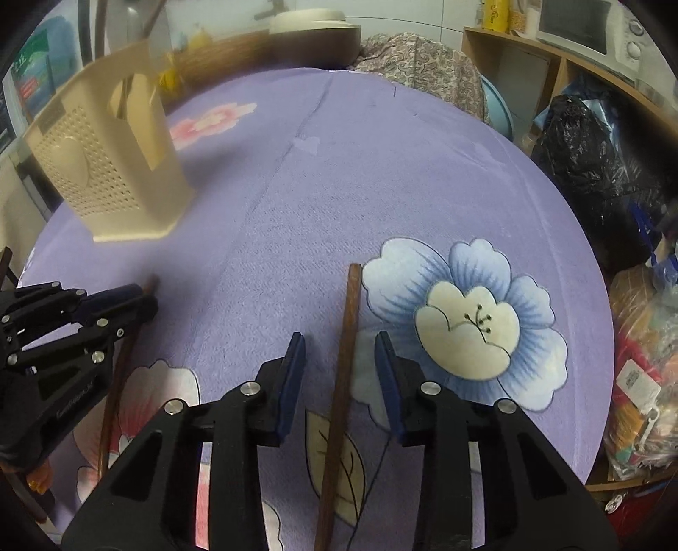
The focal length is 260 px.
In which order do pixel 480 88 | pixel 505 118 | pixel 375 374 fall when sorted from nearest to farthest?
pixel 375 374, pixel 480 88, pixel 505 118

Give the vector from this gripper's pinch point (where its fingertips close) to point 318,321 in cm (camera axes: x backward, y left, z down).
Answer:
(-0.8, 1.2, -1.1)

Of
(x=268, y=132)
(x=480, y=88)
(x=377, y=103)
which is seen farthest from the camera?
(x=480, y=88)

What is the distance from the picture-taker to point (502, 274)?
14.8 cm

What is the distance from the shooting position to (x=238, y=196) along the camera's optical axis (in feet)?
0.659

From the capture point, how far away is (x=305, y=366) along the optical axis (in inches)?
4.84

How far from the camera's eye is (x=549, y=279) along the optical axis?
0.143 m

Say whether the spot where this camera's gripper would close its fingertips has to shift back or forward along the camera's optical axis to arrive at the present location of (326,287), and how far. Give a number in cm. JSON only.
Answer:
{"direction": "forward", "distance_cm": 1.9}

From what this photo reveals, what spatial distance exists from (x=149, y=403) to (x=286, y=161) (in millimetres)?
224

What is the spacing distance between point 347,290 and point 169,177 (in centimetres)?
16.8

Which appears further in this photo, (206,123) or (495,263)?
(206,123)

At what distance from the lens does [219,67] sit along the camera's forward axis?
51.8cm

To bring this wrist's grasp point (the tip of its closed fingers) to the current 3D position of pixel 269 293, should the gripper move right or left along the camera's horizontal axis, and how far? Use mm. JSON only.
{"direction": "left", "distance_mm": 42}

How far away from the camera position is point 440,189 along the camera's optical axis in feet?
0.637

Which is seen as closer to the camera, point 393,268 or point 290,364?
point 290,364

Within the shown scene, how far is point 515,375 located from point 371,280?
3.99 inches

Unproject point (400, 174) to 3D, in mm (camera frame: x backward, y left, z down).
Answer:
(-206, -51, -84)

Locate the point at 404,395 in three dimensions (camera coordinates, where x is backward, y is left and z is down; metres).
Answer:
(-0.074, -0.021, 0.038)

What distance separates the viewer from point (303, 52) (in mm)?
471

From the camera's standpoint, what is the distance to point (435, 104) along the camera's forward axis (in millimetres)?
314

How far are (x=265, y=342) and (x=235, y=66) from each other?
2.655 feet

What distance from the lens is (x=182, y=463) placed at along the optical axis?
4.6 centimetres

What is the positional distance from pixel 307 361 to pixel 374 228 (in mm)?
97

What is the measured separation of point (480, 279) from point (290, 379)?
12.6 centimetres

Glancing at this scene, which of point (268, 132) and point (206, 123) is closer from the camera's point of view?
point (268, 132)

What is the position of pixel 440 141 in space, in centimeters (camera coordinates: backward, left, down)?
(-24.1, -10.9, -14.2)

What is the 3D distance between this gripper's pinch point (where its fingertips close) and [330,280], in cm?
3.9
